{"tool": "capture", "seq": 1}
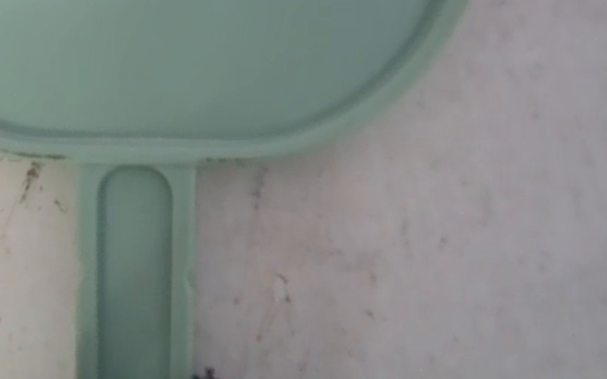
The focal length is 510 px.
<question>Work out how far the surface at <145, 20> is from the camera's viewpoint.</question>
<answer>Roughly 0.09 m.</answer>
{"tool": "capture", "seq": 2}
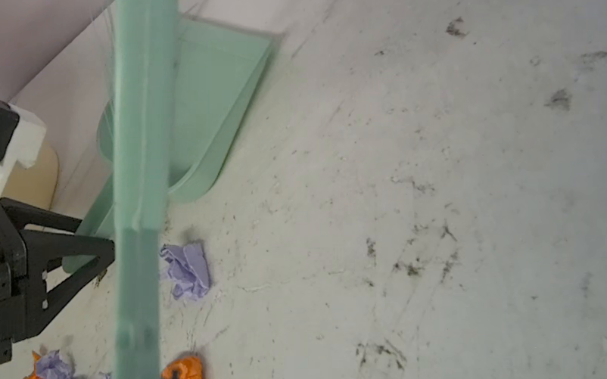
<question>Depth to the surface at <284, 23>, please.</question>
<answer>The depth is 0.35 m.</answer>
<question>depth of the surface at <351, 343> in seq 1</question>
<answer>0.11 m.</answer>
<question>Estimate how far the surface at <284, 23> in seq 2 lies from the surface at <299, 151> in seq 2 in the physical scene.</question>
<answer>Roughly 0.09 m.</answer>
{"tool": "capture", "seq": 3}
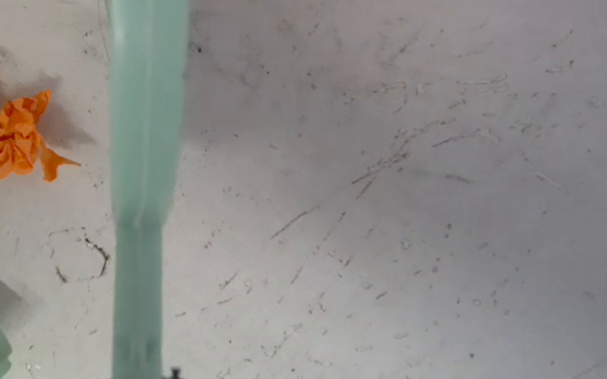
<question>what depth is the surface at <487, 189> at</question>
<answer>Roughly 0.24 m.</answer>
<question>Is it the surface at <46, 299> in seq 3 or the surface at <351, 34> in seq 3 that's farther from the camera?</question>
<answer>The surface at <351, 34> in seq 3 is the more distant one.</answer>
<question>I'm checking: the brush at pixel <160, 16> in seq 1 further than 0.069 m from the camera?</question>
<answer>Yes</answer>
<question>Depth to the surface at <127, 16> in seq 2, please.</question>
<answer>Around 0.07 m.</answer>
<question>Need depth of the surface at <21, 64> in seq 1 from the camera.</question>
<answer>0.08 m from the camera.</answer>
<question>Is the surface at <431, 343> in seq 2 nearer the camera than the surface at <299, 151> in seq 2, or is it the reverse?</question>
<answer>the surface at <431, 343> in seq 2</answer>
